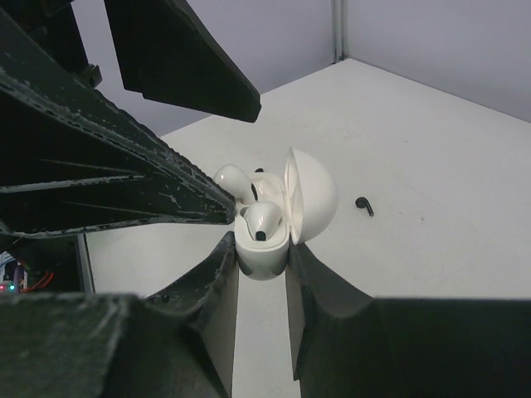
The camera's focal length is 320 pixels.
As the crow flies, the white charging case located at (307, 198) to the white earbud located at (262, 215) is 1.8 cm.
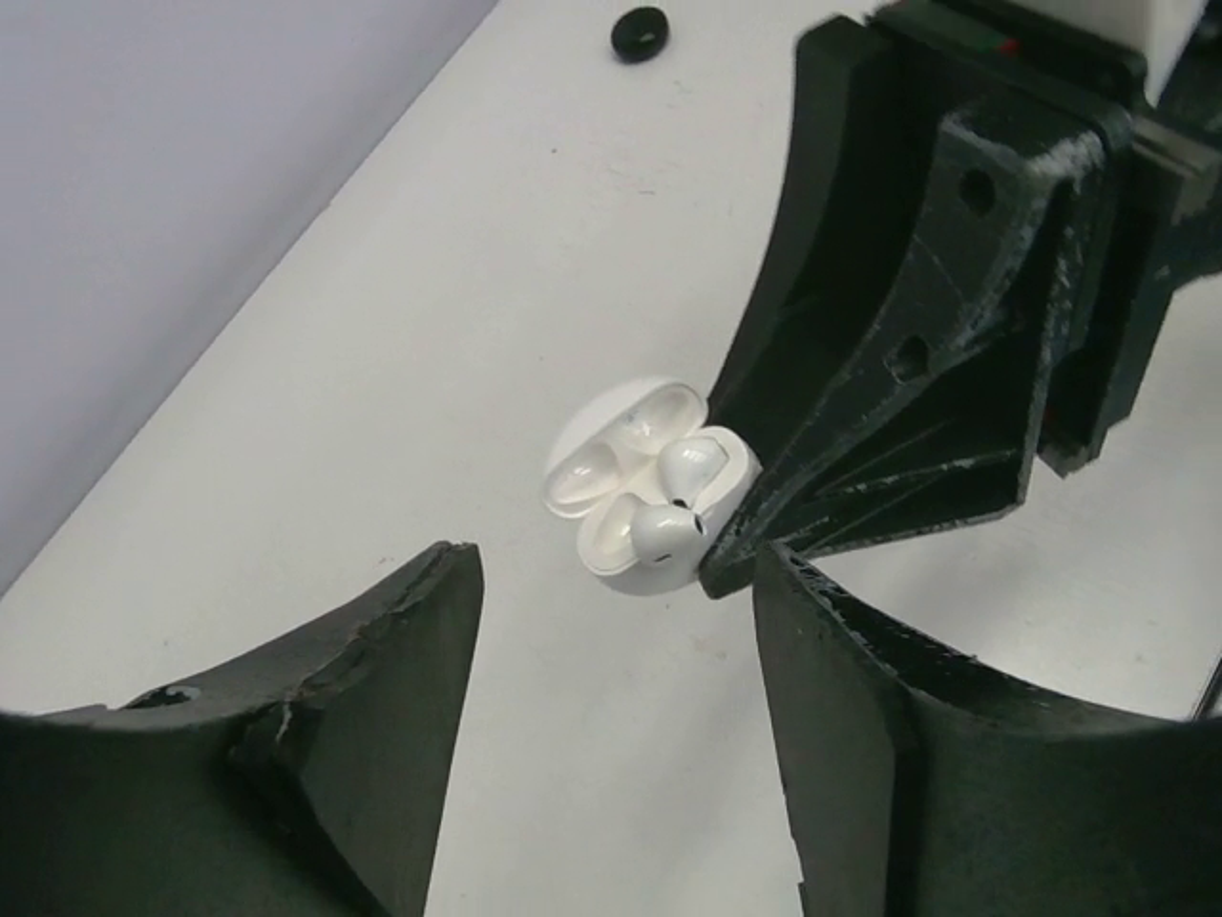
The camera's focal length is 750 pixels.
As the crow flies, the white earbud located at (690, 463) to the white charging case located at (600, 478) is 2.3 cm.
